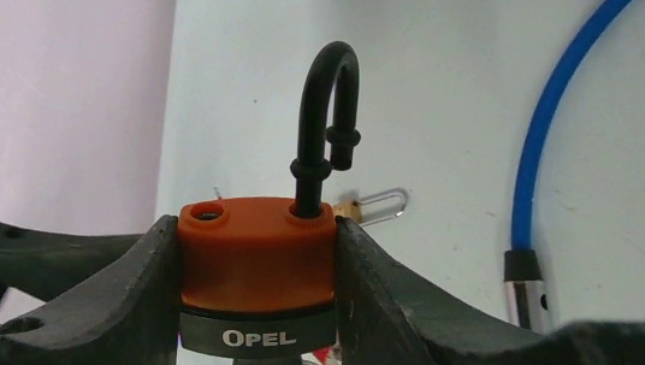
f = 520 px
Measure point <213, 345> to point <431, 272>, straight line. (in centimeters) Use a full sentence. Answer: The 3D distance between point <213, 345> and point <431, 272> comes to 32.0 cm.
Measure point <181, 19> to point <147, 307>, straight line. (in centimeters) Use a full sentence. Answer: The 3D distance between point <181, 19> and point <147, 307> comes to 82.9 cm.
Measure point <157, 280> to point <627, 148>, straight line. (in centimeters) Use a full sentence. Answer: The 3D distance between point <157, 280> and point <627, 148> comes to 32.8 cm.
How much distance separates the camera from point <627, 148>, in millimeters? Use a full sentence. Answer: From where the picture was taken, point <627, 148> is about 341 mm away.
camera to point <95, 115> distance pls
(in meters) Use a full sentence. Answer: In camera coordinates, point <95, 115> has a depth of 0.804 m.
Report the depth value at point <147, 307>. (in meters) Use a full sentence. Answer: The range from the camera to point <147, 307> is 0.091 m.
